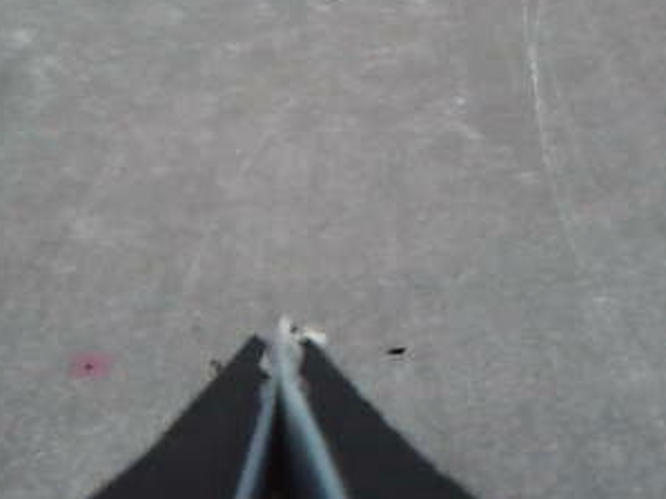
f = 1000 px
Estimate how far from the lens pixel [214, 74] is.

0.423 m

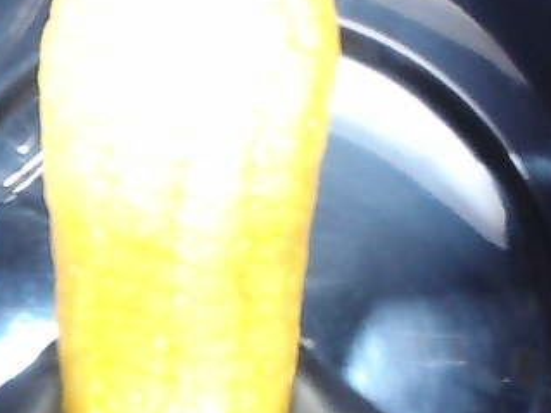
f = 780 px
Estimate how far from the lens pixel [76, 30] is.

0.094 m

